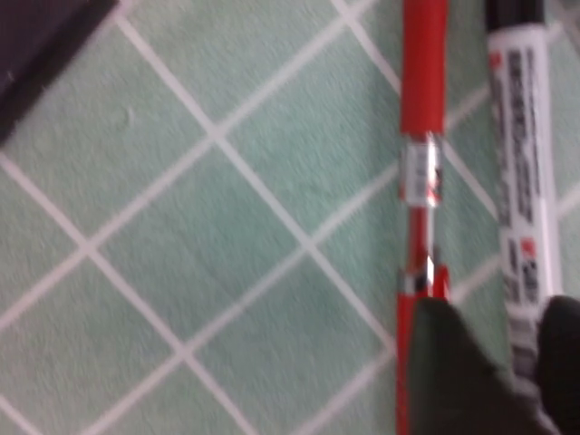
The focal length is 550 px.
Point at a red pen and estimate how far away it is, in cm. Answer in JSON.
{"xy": [421, 91], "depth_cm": 14.5}
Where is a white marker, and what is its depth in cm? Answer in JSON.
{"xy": [521, 172], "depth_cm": 14.7}
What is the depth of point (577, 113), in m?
0.15
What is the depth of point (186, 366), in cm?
15.7
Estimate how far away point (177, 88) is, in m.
0.15
